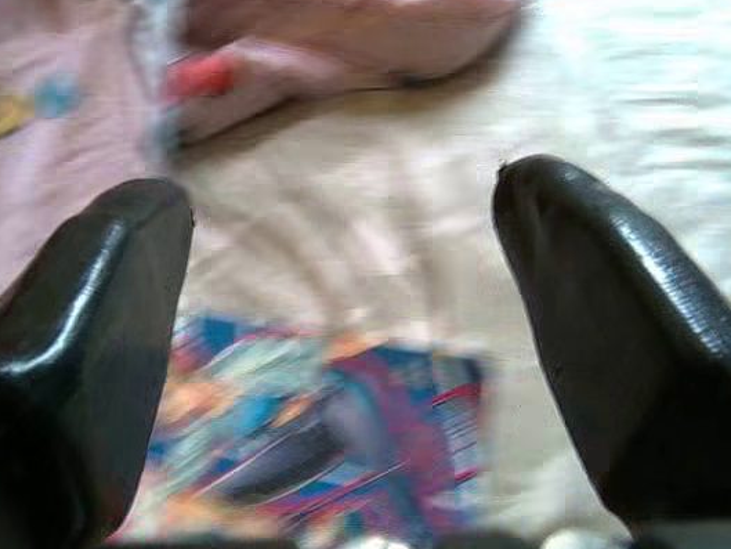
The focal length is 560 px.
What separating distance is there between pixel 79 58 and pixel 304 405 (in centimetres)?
34.1

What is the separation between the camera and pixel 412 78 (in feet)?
1.59

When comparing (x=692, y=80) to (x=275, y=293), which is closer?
(x=275, y=293)

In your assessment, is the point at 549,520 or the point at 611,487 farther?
the point at 549,520

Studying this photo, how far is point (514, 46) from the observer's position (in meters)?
0.54

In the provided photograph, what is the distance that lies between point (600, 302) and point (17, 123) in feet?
1.43

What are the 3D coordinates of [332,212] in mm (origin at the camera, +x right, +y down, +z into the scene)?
(-26, -45, 407)

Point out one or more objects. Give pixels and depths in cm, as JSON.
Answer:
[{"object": "book", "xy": [318, 445], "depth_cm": 29.6}]

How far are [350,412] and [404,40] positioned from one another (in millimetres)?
319

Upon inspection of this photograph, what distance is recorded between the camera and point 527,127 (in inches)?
18.29

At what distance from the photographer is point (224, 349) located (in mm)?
338

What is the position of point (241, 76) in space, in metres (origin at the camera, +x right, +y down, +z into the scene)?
(-0.101, -0.159, 0.440)

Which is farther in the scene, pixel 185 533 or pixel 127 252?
pixel 185 533

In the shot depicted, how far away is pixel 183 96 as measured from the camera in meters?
0.42

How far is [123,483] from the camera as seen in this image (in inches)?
2.74

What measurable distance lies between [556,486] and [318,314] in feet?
0.54

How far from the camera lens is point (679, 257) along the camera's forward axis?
0.214 feet

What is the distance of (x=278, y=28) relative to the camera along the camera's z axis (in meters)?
0.47
